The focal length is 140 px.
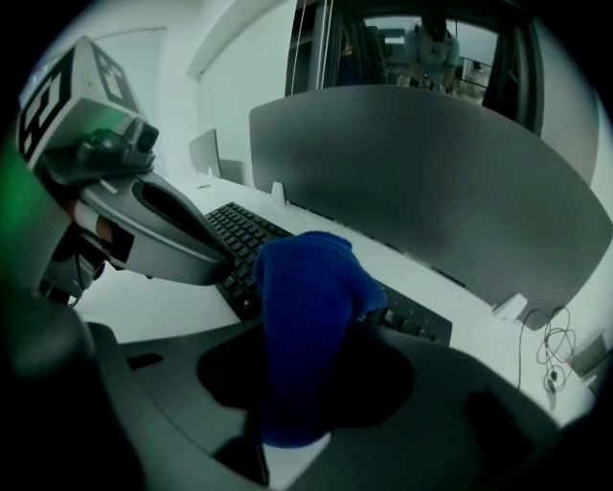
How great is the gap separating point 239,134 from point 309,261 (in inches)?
37.09

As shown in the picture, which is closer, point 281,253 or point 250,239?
point 281,253

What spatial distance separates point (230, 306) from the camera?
13.2cm

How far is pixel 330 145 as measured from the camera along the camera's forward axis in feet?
0.728

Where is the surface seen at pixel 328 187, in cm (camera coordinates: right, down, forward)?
(3.8, -11.5, 27.1)

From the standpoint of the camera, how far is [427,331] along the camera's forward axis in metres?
0.103

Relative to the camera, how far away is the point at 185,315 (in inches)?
5.31

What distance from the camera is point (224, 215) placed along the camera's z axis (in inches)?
10.33

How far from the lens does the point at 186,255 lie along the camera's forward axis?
65mm

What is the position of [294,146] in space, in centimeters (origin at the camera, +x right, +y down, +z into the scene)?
(-3.0, -21.1, 27.0)

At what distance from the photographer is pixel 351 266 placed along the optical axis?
75mm

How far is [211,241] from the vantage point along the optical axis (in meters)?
0.096

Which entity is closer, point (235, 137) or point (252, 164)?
point (252, 164)

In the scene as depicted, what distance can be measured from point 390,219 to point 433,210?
2.71 inches

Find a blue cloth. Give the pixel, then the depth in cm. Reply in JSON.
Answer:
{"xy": [307, 287], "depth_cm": 6.5}

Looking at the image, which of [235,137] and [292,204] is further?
[235,137]

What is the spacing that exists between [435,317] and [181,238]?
8.88 inches
